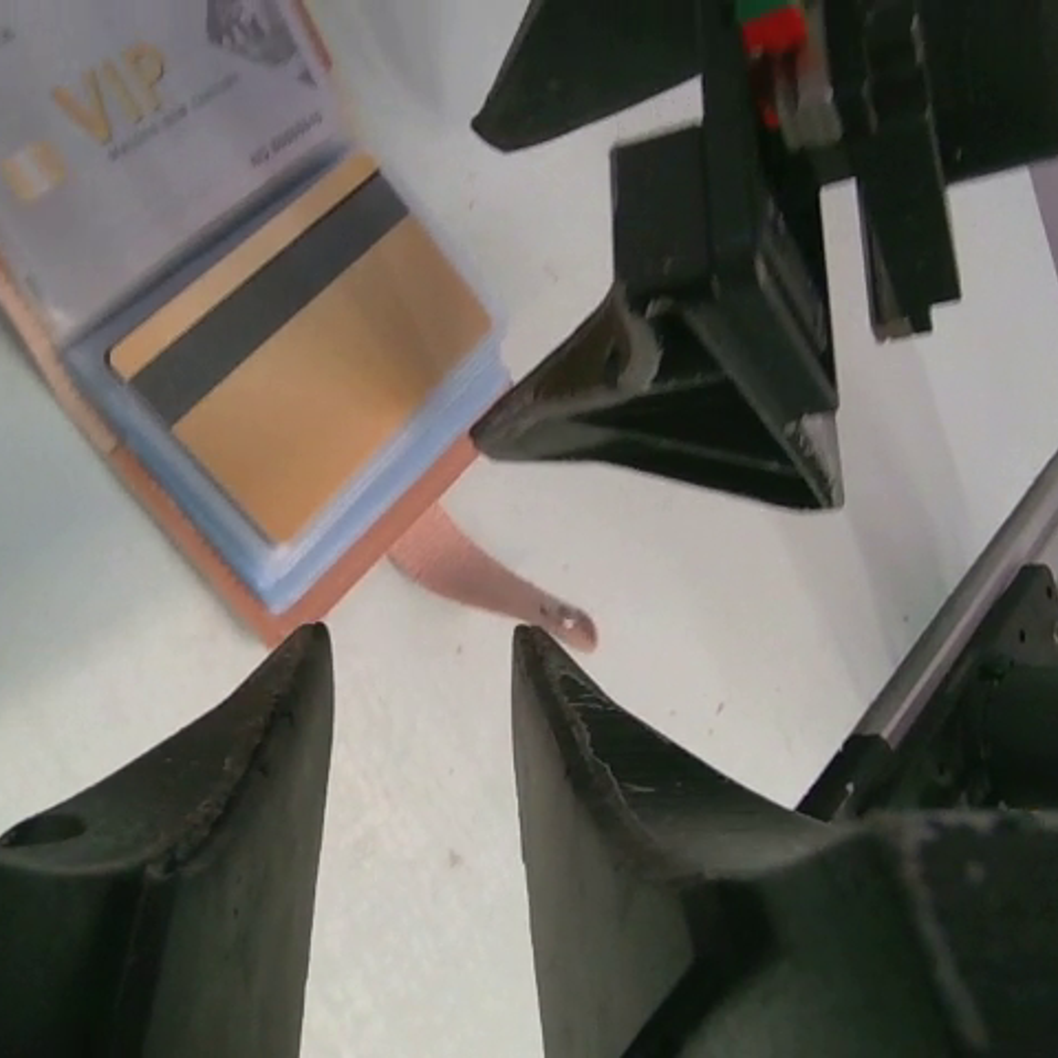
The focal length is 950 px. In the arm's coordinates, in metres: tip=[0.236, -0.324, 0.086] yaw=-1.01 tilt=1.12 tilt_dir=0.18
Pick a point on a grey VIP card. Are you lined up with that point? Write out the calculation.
Grey VIP card: pixel (111, 115)
Where the gripper would land if lowered vertically: (212, 645)
Offset right in the image ≈ -0.032 m
Offset up in the image ≈ 0.105 m
Image right, in the arm's axes = (cos(yaw), sin(yaw)) = (cos(-1.01), sin(-1.01)) = (0.532, -0.847)
Image up, in the arm's axes = (-sin(yaw), cos(yaw)) = (0.847, 0.532)
Move = offset right * image right + offset up * image up = -0.032 * (0.532, -0.847) + 0.105 * (0.847, 0.532) = (0.072, 0.083) m
Goal = tip + move = (0.236, -0.324) + (0.072, 0.083) = (0.308, -0.241) m
Length of the move = sqrt(0.072^2 + 0.083^2) = 0.110 m
Lined up (within 0.02 m)? 0.110 >= 0.02, so no
